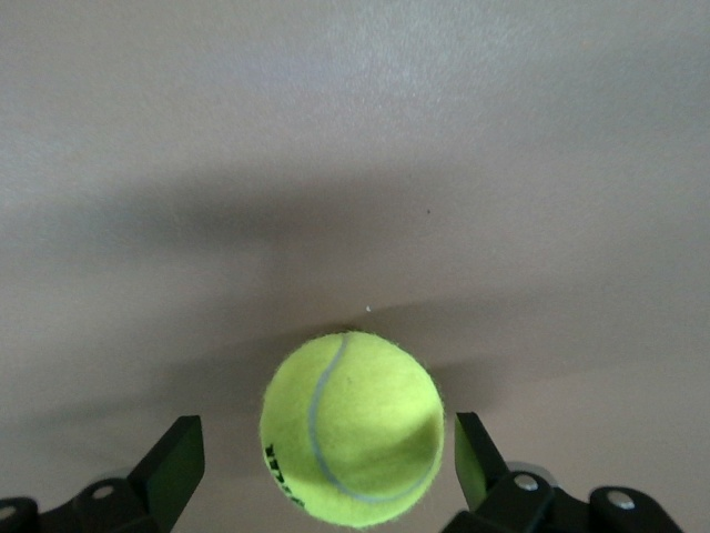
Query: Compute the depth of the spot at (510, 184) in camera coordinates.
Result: Roughly 165 mm
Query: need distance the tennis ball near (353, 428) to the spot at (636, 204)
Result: Roughly 139 mm
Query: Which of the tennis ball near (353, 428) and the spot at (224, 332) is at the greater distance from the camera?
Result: The spot at (224, 332)
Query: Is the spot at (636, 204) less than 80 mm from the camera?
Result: Nope
